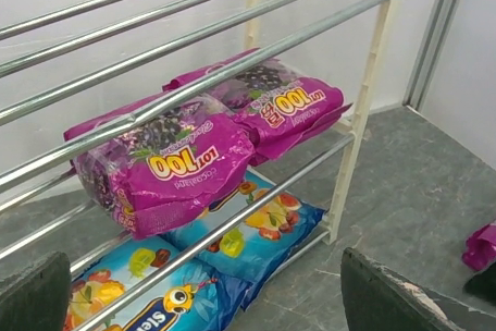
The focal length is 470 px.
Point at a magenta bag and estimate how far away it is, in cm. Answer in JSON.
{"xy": [172, 166], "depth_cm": 41.9}
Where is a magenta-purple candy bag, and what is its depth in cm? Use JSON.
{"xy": [485, 244], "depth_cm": 61.1}
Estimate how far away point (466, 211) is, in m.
0.727
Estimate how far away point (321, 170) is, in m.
0.795
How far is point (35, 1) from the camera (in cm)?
59.2
